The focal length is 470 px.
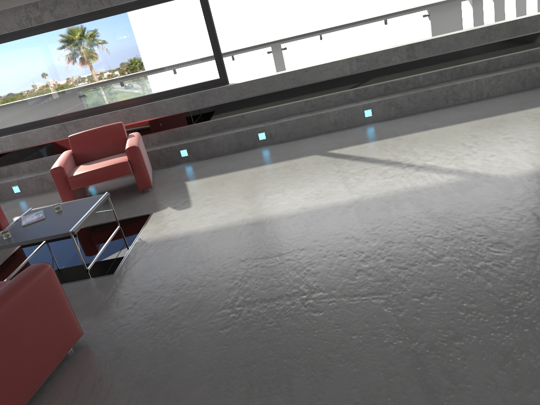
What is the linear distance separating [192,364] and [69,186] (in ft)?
13.4

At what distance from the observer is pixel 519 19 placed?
691cm

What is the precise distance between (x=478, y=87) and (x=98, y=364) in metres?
6.34

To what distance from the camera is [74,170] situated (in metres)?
6.39

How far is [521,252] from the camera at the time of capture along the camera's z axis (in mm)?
3205

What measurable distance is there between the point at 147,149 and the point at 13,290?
4.85 metres

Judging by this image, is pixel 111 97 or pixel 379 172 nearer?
pixel 379 172

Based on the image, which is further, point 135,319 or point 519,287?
point 135,319

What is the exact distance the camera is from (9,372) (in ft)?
8.98

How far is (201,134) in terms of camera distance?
766 centimetres

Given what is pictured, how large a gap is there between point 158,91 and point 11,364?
5.57 m

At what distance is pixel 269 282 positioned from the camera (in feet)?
11.7

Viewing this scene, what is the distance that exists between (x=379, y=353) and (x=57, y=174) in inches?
195

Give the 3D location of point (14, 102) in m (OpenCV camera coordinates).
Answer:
(-4.21, -1.65, 7.70)

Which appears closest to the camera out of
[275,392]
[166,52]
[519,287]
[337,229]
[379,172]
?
[275,392]

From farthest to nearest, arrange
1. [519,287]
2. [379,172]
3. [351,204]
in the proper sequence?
1. [379,172]
2. [351,204]
3. [519,287]

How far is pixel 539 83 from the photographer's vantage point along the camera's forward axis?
271 inches

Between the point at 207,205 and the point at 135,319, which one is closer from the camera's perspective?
the point at 135,319

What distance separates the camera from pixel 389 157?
218 inches

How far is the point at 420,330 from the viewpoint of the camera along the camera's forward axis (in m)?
2.73

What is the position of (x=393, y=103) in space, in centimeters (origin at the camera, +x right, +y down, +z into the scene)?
(186, -149, 703)

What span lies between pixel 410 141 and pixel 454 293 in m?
3.31

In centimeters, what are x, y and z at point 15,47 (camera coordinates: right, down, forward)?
(-402, -244, 737)
